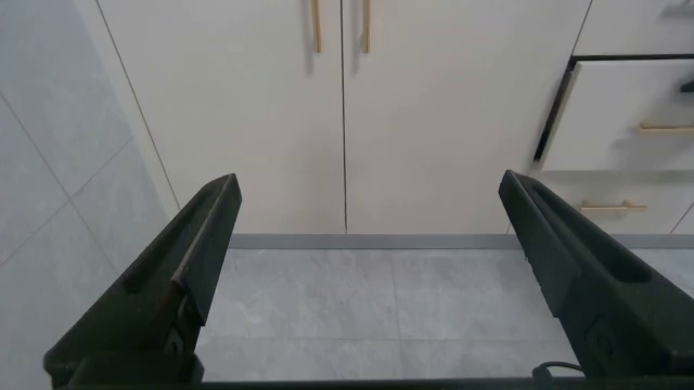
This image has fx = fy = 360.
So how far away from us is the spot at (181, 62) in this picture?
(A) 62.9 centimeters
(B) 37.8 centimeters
(A)
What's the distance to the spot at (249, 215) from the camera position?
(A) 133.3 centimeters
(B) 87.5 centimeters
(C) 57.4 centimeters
(B)
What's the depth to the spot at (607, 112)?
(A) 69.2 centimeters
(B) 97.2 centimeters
(A)
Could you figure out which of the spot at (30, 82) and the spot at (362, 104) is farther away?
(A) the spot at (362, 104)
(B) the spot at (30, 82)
(A)
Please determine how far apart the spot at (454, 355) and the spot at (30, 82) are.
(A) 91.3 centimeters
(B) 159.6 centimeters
(A)
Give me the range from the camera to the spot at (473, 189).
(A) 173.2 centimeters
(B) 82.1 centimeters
(B)
